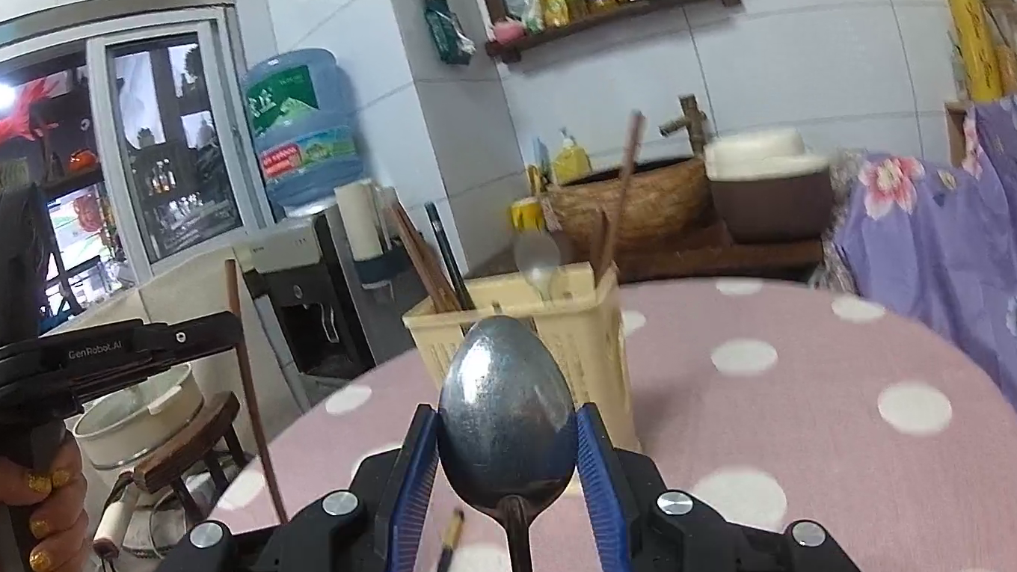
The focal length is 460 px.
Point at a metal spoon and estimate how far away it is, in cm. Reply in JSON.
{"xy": [537, 253], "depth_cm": 32.8}
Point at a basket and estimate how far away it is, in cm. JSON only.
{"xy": [579, 327], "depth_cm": 26.8}
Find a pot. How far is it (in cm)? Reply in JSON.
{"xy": [130, 422], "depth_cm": 53.7}
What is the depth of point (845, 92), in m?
0.854
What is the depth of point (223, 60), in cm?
104.1
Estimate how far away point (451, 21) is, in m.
1.042
